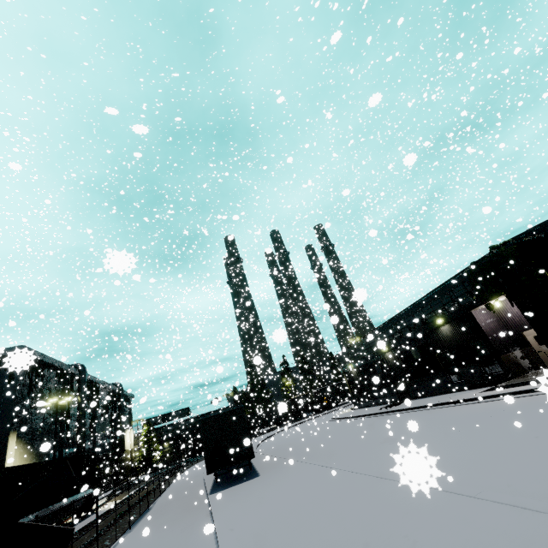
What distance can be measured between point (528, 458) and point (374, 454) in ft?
22.7

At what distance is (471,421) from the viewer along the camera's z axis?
13031mm

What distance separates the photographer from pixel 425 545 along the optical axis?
4.66 m

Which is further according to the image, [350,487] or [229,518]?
[229,518]

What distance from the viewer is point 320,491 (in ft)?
29.9

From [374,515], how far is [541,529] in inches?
127

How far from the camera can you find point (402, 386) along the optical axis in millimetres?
8336

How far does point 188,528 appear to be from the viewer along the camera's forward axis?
11242 millimetres

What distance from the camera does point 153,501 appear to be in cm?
1808

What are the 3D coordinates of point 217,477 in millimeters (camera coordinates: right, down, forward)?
(-3918, 14206, 19141)

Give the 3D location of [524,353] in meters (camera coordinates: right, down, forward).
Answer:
(17.67, 5.59, 19.33)

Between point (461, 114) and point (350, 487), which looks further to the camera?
point (350, 487)

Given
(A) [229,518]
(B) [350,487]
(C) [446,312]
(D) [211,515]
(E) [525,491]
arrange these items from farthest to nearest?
(C) [446,312]
(D) [211,515]
(A) [229,518]
(B) [350,487]
(E) [525,491]

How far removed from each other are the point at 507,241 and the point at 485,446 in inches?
533

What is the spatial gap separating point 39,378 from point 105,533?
25.4 meters

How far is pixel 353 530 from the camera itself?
5.91 m

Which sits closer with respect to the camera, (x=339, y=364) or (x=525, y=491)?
(x=525, y=491)

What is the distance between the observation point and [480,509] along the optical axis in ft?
17.0

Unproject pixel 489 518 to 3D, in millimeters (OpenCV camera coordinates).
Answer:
(3779, 4290, 4809)

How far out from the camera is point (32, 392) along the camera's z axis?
29500 millimetres

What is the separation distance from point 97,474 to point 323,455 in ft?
134

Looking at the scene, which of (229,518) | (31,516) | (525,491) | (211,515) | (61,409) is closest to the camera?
(525,491)

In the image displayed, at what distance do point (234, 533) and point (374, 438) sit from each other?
1131cm
